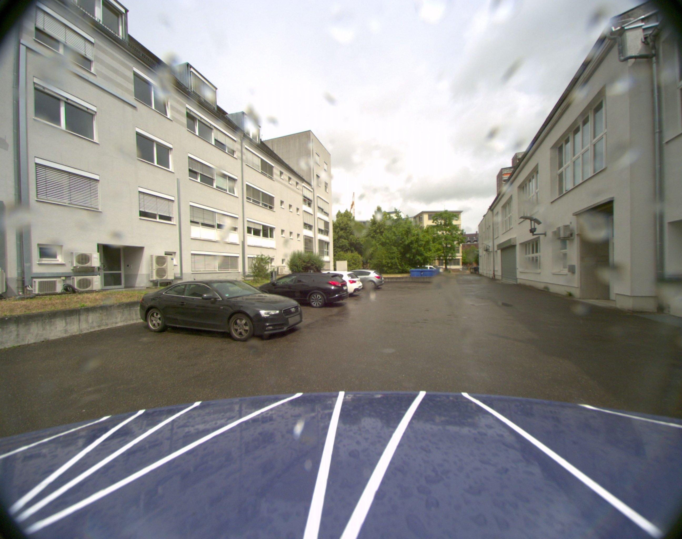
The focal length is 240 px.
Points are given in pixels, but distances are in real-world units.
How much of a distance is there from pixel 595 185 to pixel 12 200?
20.7 m

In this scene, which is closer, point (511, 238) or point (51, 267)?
point (51, 267)

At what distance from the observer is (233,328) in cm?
533

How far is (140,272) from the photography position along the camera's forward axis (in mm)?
12561

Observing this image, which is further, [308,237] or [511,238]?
[308,237]

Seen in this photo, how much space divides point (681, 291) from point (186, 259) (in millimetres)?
20162

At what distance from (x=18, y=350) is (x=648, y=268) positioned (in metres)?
15.8

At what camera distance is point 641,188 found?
6767mm

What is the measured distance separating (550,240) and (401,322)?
10985 mm

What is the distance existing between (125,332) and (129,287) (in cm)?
799

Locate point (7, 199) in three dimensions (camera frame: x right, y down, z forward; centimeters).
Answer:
(-1173, -255, 839)

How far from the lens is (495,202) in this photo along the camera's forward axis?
2649 centimetres

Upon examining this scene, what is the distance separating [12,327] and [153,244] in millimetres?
8832

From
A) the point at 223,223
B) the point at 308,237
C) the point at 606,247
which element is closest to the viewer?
the point at 606,247

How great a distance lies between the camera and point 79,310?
20.9 ft

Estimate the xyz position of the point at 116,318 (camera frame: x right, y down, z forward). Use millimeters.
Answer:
(-6418, 1306, 6815)

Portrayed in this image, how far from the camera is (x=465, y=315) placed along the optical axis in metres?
7.99

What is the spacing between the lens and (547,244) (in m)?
13.0

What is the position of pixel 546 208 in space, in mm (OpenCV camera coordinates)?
(11014, -3445, 12893)

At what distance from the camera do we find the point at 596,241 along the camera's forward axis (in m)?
9.40

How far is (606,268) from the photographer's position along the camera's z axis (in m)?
9.29

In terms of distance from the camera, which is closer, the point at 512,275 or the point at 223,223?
the point at 223,223

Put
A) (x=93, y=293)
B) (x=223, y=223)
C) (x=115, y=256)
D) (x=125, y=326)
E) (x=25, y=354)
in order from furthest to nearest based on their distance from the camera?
1. (x=223, y=223)
2. (x=115, y=256)
3. (x=93, y=293)
4. (x=125, y=326)
5. (x=25, y=354)
